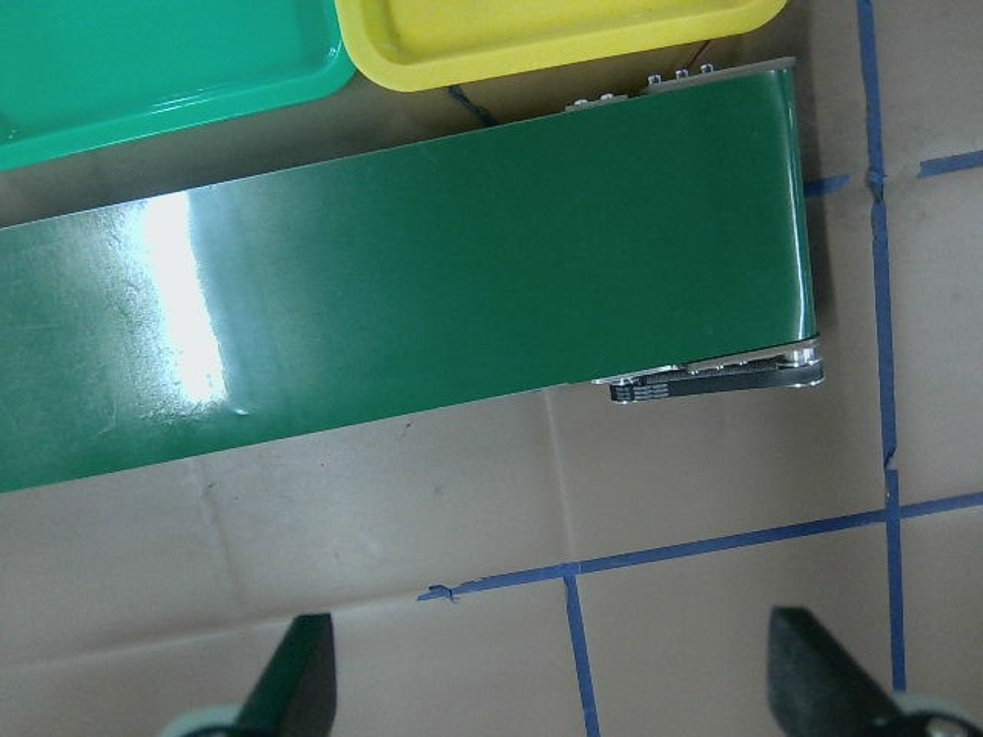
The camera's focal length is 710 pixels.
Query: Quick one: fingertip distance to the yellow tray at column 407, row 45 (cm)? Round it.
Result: 38 cm
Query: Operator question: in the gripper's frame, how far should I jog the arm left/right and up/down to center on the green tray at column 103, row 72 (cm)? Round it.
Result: left 25 cm; up 21 cm
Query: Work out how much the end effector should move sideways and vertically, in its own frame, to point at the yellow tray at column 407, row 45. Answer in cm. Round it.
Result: left 7 cm; up 23 cm
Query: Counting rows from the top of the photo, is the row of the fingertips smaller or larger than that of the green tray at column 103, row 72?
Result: larger
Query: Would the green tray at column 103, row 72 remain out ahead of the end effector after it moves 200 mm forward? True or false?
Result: true
